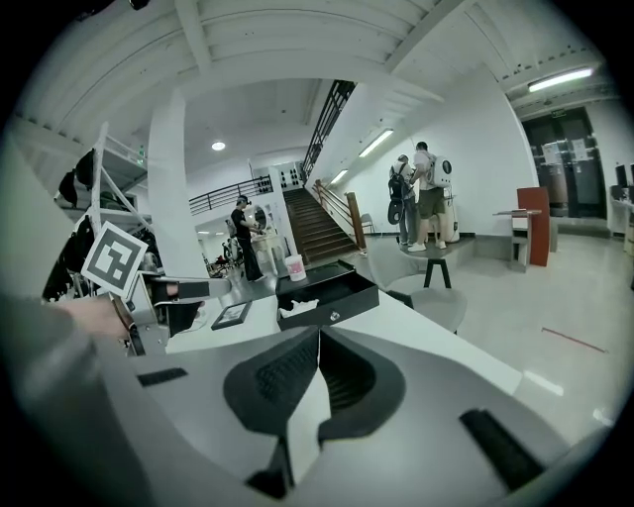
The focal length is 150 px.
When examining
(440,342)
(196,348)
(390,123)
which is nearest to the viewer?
(440,342)

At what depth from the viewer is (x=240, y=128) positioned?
4.768m

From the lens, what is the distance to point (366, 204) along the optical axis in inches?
189.45

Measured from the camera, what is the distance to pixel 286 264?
475mm

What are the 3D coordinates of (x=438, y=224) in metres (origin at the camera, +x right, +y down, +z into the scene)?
(1.938, -0.472, 2.066)

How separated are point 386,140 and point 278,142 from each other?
5441 mm

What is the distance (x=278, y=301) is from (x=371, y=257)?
0.644 metres

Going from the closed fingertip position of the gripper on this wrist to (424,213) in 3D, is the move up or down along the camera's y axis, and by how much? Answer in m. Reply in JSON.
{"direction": "up", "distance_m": 0.671}

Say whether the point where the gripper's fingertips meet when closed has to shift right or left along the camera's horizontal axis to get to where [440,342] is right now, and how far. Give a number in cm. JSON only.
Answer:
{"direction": "right", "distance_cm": 20.7}

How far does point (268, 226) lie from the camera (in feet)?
10.750

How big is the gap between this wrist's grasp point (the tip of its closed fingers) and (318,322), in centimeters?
22.4

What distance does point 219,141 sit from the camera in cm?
481.3

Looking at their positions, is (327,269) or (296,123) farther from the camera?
(296,123)

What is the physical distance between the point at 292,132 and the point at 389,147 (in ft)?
17.451

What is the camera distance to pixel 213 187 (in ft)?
19.526

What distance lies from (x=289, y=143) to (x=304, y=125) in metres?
1.214

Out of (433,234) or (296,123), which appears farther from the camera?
(296,123)

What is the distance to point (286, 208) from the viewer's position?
2.964 m

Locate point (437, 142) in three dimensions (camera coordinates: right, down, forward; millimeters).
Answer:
(2156, -2048, 1950)

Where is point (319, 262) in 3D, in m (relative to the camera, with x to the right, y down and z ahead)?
(-0.017, 0.206, 3.081)

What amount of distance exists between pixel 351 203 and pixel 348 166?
254.5 cm

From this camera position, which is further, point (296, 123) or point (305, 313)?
point (296, 123)

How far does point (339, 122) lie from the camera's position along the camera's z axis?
2586 millimetres

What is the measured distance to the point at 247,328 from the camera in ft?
1.238

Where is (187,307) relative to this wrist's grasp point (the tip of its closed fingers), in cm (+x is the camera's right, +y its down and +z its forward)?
(-18.2, 2.5, 5.9)

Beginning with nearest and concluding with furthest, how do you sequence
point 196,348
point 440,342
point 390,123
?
point 440,342 < point 196,348 < point 390,123

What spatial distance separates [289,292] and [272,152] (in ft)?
27.569
